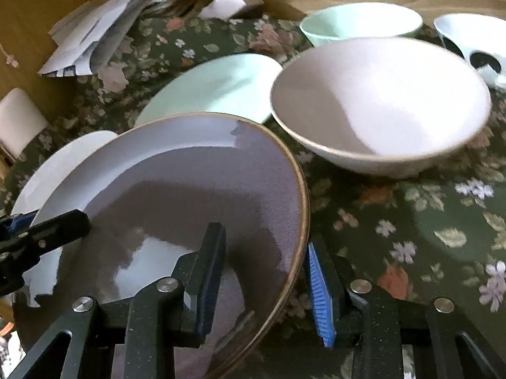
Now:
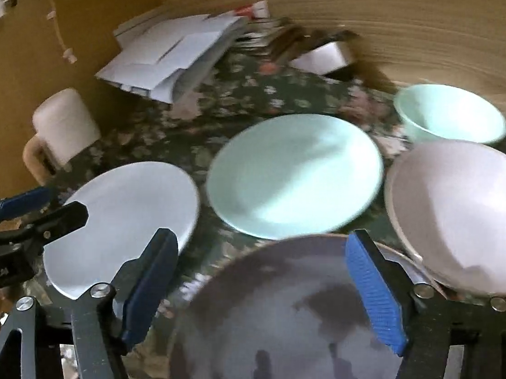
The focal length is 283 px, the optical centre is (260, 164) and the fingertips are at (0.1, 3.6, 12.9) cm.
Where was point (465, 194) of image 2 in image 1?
[372, 85]
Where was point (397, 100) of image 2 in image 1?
[302, 22]
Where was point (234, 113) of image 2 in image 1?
[155, 73]
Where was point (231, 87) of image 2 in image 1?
[146, 50]
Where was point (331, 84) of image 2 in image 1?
[235, 24]
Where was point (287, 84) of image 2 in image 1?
[194, 34]
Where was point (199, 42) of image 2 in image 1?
[111, 17]
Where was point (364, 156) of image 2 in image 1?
[271, 79]
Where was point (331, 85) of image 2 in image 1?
[236, 25]
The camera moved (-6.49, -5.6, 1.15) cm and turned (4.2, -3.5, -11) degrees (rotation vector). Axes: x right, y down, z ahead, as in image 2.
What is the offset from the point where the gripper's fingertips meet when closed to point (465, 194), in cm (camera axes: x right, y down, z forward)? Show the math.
Same point in image 1: (372, 85)
Lens distortion: too large to triangulate
Depth by eye ~ 21.3 cm
Right of the camera ~ 19.2 cm
Down from the camera ~ 2.8 cm
From the fingertips = (right, down, depth) - fingertips = (19.2, 2.8, 21.3) - (0.1, 3.6, 12.9) = (19.1, -0.8, 8.4) cm
Between the fingers? no
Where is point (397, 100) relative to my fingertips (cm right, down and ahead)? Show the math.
Same point in image 1: (302, 22)
Lens distortion: too large to triangulate
Depth by eye ~ 30.7 cm
Right of the camera ~ 16.7 cm
Down from the camera ~ -7.9 cm
From the fingertips = (right, down, depth) - fingertips = (16.7, -7.9, 30.7) - (0.1, 3.6, 12.9) = (16.6, -11.5, 17.8) cm
Between the fingers? no
